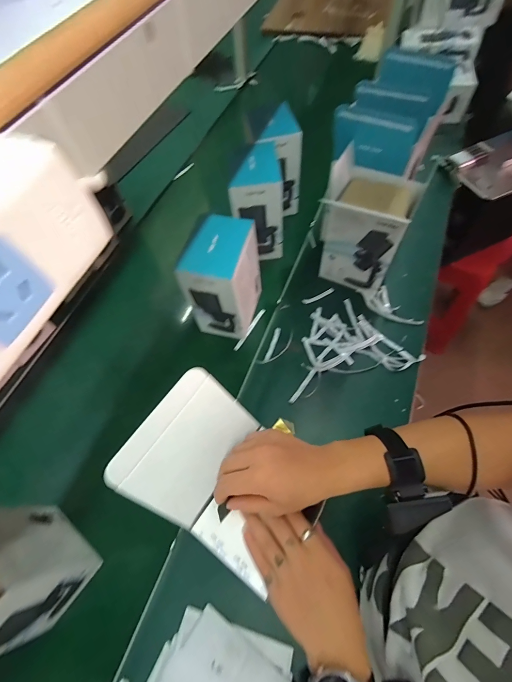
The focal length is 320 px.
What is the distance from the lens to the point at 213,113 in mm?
1222

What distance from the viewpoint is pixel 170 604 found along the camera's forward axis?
557mm

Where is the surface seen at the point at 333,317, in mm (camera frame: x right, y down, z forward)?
(189, -57, 765)

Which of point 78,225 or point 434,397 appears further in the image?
point 434,397

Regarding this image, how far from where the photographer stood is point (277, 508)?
333 mm

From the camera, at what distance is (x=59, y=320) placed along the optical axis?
2.651ft

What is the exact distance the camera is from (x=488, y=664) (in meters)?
0.249

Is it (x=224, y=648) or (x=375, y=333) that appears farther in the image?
(x=375, y=333)

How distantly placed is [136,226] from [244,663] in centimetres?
107.1

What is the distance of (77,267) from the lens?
14.9 cm

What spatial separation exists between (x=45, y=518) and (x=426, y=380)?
5.785 ft

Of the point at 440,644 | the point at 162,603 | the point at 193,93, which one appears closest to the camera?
the point at 440,644

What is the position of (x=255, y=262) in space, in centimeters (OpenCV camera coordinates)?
(-0.2, -17.7, 71.3)

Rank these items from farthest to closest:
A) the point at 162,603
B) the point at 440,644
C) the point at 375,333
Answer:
1. the point at 375,333
2. the point at 162,603
3. the point at 440,644

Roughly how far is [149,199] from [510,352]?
5.349ft

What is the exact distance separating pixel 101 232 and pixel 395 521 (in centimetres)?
36.6

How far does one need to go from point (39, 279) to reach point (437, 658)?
420 millimetres

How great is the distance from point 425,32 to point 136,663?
172.6cm

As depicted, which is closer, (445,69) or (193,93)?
(445,69)

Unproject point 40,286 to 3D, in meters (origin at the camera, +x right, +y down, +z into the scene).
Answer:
(-0.092, -0.024, 0.135)

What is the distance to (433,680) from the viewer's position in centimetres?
26.8

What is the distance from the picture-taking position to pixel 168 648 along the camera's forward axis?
1.639ft

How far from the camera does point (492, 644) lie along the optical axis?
0.252 metres
